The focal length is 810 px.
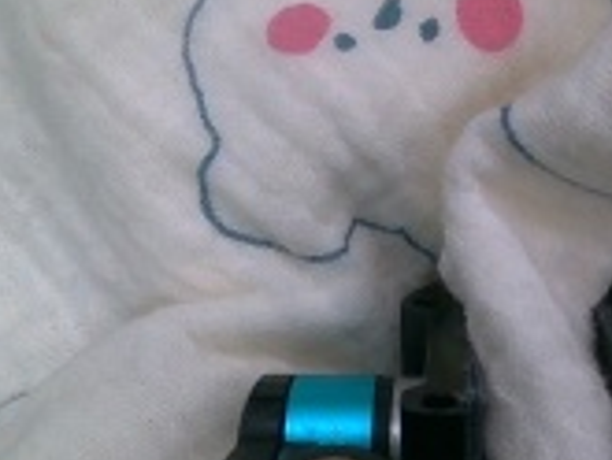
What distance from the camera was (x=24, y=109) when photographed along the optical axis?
4.13 inches

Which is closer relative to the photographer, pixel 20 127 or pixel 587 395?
pixel 587 395

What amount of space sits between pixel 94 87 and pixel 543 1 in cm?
5.3

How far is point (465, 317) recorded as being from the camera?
90 millimetres

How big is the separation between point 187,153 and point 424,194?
0.03 m

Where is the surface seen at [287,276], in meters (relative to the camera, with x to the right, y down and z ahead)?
(-0.002, 0.006, 0.101)

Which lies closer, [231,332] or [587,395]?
[587,395]

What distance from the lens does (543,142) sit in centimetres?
8.5

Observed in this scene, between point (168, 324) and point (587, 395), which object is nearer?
point (587, 395)

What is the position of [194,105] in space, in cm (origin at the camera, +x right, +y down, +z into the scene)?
(-1.2, -1.4, 10.0)

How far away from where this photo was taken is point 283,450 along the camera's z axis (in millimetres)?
82

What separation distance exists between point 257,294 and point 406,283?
0.02 meters

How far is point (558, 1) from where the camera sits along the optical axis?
93mm

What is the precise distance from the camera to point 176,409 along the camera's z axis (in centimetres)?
9.8

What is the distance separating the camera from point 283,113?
98 millimetres

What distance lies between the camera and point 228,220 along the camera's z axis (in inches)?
3.95

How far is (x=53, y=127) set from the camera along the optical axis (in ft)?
0.34

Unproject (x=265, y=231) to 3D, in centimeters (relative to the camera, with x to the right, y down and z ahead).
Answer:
(-0.5, 0.0, 10.0)

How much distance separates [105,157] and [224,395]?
0.03 metres

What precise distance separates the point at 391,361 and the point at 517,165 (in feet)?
0.10

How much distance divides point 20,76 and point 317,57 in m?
0.04
